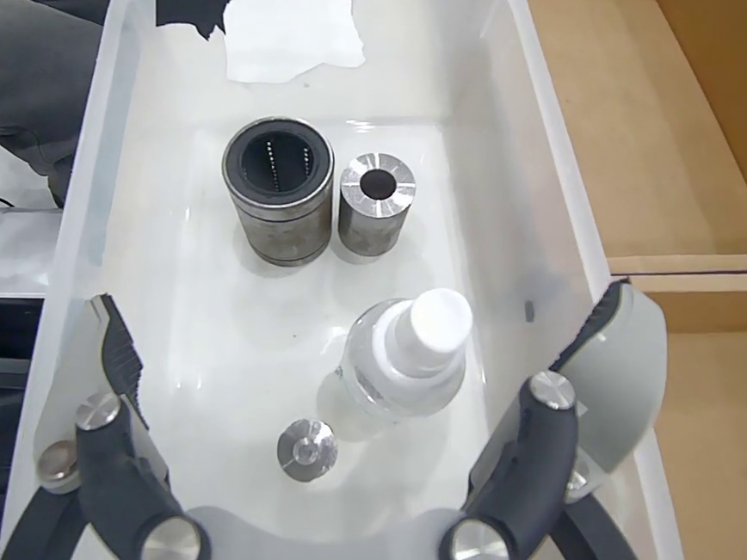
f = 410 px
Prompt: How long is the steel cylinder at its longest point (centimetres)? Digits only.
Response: 6.0

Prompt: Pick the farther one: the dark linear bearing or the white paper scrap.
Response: white paper scrap

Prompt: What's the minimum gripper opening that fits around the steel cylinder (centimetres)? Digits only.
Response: 3.5

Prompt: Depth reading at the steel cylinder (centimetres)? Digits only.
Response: 20.4

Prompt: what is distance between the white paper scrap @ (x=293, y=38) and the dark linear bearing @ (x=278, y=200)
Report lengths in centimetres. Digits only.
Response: 10.5

